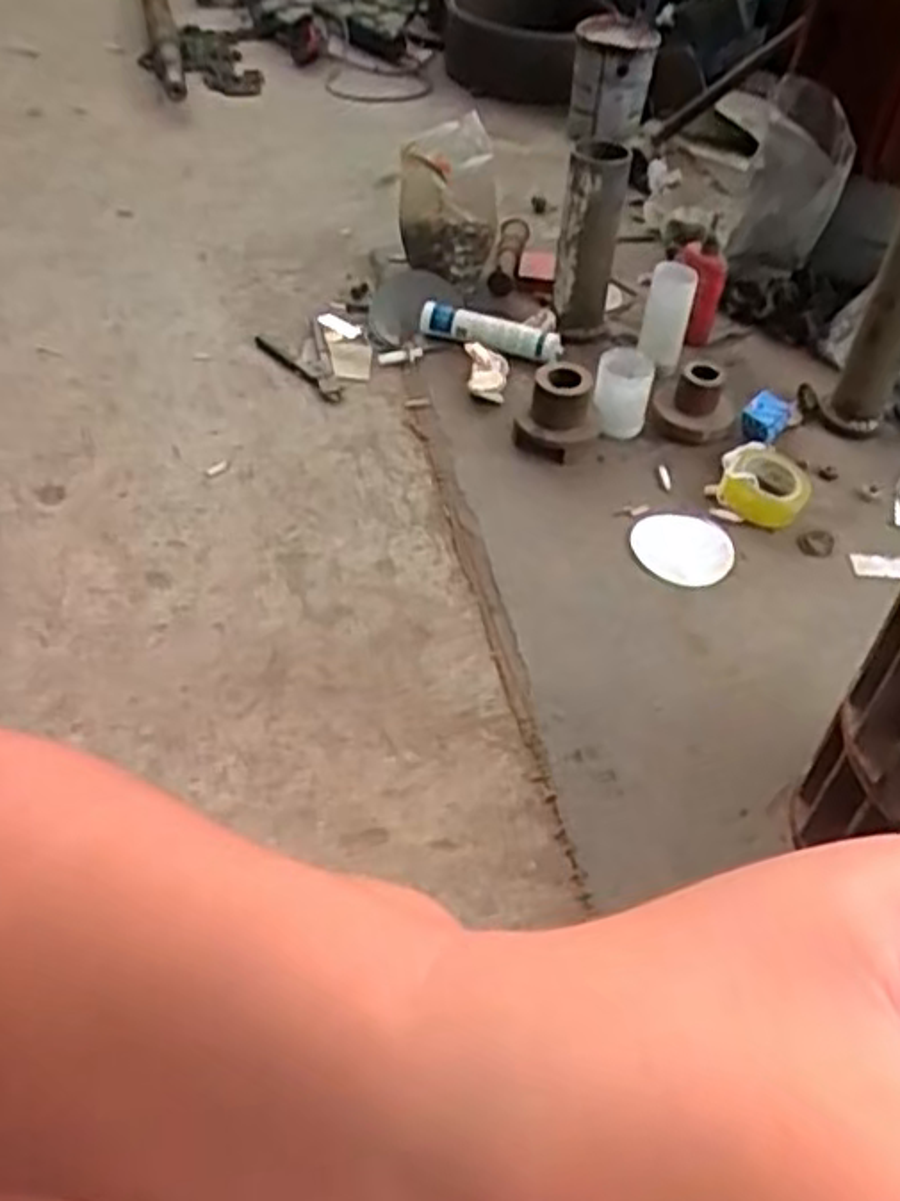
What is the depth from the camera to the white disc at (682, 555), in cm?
128.8
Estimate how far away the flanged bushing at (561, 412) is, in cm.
135.9
